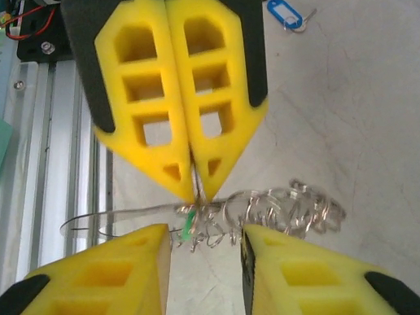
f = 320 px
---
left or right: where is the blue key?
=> Right.
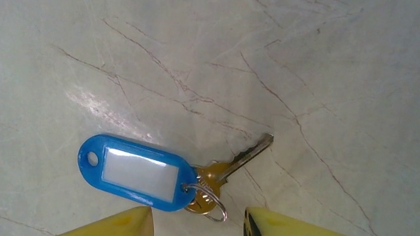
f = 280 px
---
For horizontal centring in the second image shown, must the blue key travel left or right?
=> Right.
